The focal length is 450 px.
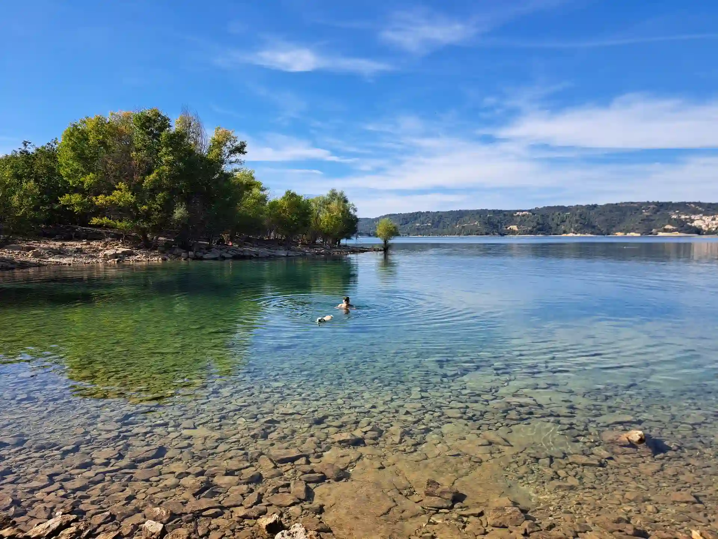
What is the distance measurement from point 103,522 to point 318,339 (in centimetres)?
1446

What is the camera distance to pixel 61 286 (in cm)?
4175

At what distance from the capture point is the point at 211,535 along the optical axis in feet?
23.1

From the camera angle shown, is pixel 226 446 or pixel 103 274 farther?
pixel 103 274

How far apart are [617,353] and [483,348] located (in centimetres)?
545

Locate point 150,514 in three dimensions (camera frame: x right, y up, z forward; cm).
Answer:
(-348, -408, 752)

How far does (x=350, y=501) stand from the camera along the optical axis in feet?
26.5

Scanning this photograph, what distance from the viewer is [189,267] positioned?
6544 cm

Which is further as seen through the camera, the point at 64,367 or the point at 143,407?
the point at 64,367

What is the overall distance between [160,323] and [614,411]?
22145 millimetres

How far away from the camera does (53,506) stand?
7723 millimetres

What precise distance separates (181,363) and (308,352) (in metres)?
5.00

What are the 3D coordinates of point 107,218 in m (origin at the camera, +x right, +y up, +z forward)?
(-42.31, 8.57, 75.69)

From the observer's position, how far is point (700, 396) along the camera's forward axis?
13.5 meters

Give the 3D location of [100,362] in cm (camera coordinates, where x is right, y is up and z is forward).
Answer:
(-996, -357, 1733)

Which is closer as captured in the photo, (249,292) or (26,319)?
(26,319)

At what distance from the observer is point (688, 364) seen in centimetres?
1734

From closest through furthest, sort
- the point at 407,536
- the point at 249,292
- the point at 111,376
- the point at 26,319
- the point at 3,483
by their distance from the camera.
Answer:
the point at 407,536
the point at 3,483
the point at 111,376
the point at 26,319
the point at 249,292

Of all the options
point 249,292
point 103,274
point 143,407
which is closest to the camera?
point 143,407

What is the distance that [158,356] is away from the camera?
1836 cm

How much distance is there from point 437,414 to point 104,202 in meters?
75.5

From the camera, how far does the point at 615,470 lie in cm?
913

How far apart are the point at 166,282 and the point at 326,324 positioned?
27.1 meters
